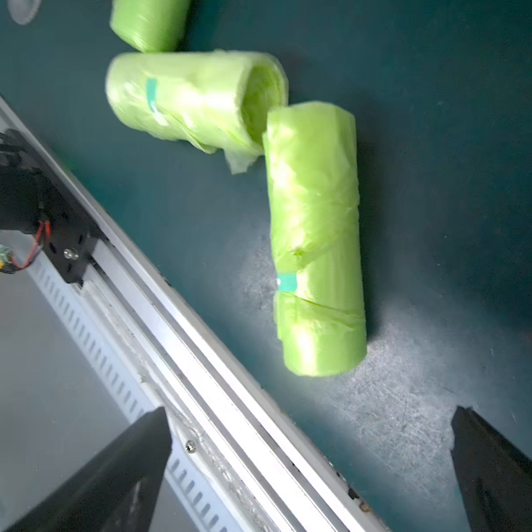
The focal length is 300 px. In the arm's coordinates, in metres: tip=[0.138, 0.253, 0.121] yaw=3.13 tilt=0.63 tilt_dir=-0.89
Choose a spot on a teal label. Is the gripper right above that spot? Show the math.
Teal label: pixel (288, 283)
Where the gripper would land: (380, 347)
Gap right in the picture ≈ -0.038 m
Gap up in the picture ≈ 0.041 m
Picture right, in the arm's axes = (cos(yaw), sin(yaw)) = (cos(3.13), sin(3.13)) = (-1.000, 0.012)
Picture up, in the arm's axes = (-sin(yaw), cos(yaw)) = (-0.012, -1.000)
Move = gap right × picture right + gap up × picture up = -0.038 × (-1.000, 0.012) + 0.041 × (-0.012, -1.000) = (0.038, -0.041) m
Target = tip + move = (0.138, 0.253) + (0.038, -0.041) = (0.176, 0.212) m
Length of the move = √(0.038² + (-0.041)²) = 0.056 m
Lined up (within 0.02 m)? 0.056 ≥ 0.02, so no
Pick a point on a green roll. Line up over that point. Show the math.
Green roll: pixel (309, 139)
Where the gripper would land: (380, 347)
Gap right in the picture ≈ -0.025 m
Gap up in the picture ≈ 0.110 m
Picture right, in the arm's axes = (cos(yaw), sin(yaw)) = (cos(3.13), sin(3.13)) = (-1.000, 0.012)
Picture up, in the arm's axes = (-sin(yaw), cos(yaw)) = (-0.012, -1.000)
Move = gap right × picture right + gap up × picture up = -0.025 × (-1.000, 0.012) + 0.110 × (-0.012, -1.000) = (0.024, -0.110) m
Target = tip + move = (0.138, 0.253) + (0.024, -0.110) = (0.162, 0.143) m
Length of the move = √(0.024² + (-0.110)²) = 0.113 m
Lined up before moving (within 0.02 m)? 0.113 ≥ 0.02, so no
